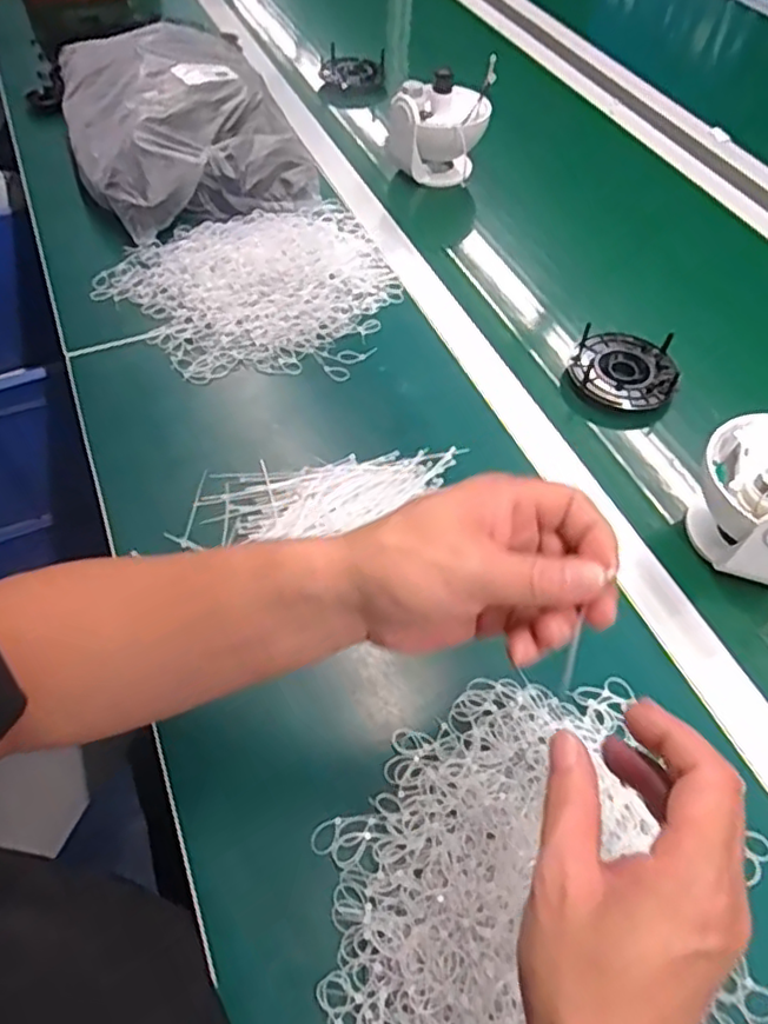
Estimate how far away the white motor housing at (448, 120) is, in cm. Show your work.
Endpoints: (441, 68), (440, 188)
Physical span ≈ 14.4 cm
Apparent span = √((441 − 440)² + (188 − 68)²) = 120 px
Focal length ≈ 690 px
Distance = focal length × physical span ÷ apparent span = 690 × 14.4 ÷ 120 = 82.8 cm
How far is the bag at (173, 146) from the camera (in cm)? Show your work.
Endpoints: (79, 177), (290, 125)
Physical span ≈ 26.5 cm
Apparent span = √((290 − 79)² + (177 − 125)²) = 217 px
Distance = focal length × physical span ÷ apparent span = 690 × 26.5 ÷ 217 = 84.3 cm
